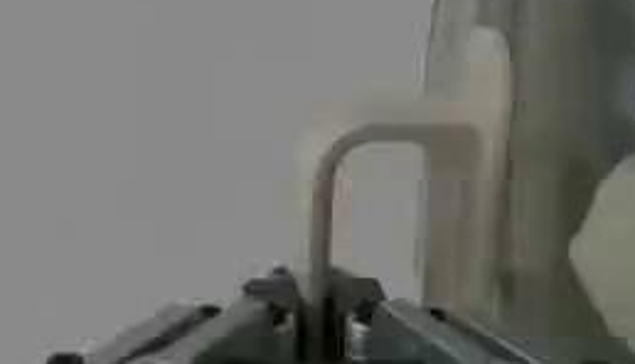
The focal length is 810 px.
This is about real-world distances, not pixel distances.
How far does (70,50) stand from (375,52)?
0.195 metres

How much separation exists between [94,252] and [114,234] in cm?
1.8

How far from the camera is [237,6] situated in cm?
50.8

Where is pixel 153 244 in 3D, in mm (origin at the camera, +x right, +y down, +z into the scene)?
(-109, 41, 544)

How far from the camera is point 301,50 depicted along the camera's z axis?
0.517m

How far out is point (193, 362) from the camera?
0.135 meters

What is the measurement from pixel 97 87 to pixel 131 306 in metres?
0.150

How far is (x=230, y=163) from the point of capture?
0.533m

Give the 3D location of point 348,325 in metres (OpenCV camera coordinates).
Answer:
(0.006, 0.029, 0.174)

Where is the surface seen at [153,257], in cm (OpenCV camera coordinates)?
(-11.0, 4.9, 54.6)

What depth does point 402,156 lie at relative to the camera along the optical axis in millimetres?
548

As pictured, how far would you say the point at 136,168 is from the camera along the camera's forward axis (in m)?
0.530

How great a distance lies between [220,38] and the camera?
512 millimetres

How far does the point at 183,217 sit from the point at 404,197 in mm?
149

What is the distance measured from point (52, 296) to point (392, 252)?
23.0 centimetres

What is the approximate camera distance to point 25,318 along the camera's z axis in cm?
55.0

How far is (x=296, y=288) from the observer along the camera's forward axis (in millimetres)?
178
